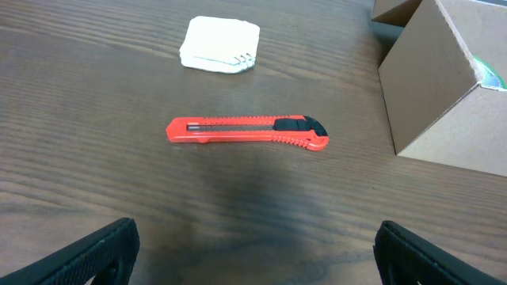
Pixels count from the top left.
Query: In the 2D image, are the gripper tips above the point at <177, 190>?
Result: No
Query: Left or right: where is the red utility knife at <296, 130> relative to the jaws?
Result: Right
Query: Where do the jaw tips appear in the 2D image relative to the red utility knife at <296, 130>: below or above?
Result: Below
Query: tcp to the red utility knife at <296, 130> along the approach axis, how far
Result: 150 mm
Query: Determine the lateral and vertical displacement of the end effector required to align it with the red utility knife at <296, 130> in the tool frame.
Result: Right 38 mm, then down 23 mm
